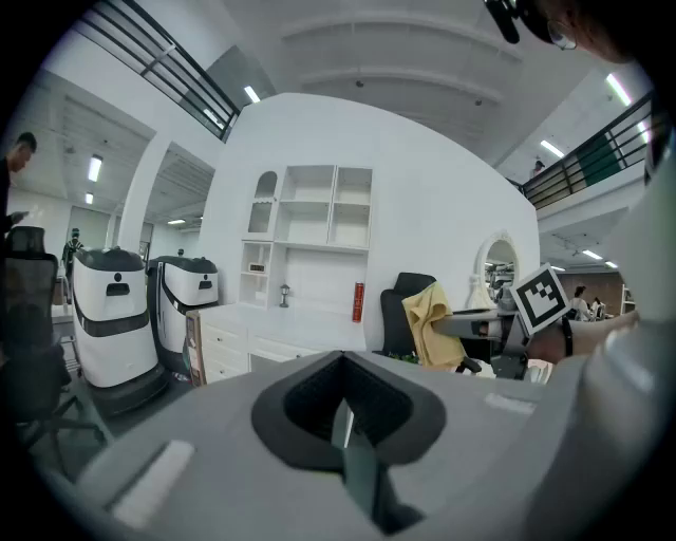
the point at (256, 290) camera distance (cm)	135
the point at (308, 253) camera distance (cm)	133
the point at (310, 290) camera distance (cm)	132
